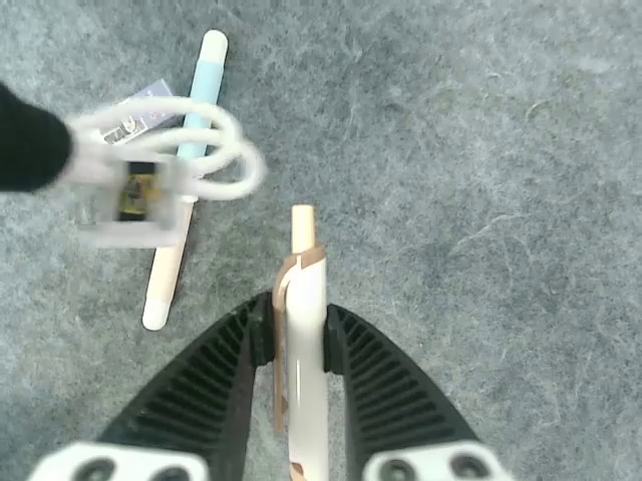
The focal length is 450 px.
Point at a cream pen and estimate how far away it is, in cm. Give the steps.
Location: (302, 342)
Opposite edges: (275, 343), (322, 342)
Apparent size = √((322 − 275)² + (343 − 342)²) = 47 px
Actual size ≈ 1.3 cm
Depth = focal length × actual size / apparent size = 450 × 1.3 / 47 = 12.4 cm
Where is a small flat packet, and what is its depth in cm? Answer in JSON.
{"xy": [152, 117], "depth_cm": 21.5}
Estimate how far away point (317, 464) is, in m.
0.128
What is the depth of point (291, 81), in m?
0.224
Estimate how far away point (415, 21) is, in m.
0.226
